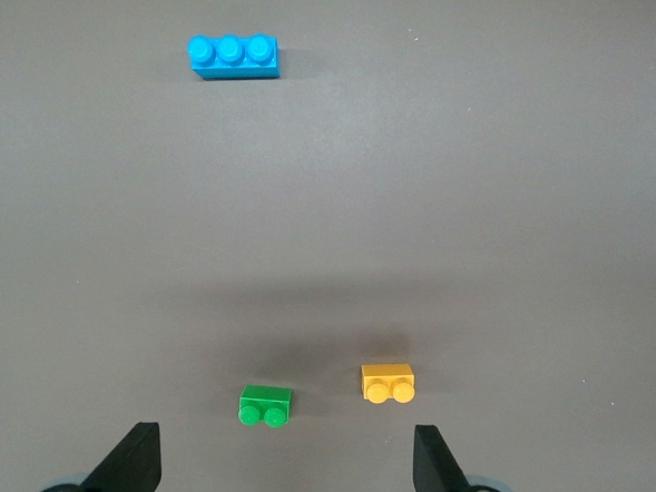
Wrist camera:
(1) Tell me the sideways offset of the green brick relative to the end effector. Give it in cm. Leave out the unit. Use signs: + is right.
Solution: -6
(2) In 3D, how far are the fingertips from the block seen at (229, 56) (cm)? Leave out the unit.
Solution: 42
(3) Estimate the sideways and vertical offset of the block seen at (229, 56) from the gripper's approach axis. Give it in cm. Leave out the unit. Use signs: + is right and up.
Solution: [-8, 26]
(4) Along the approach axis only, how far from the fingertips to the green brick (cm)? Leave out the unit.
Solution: 36
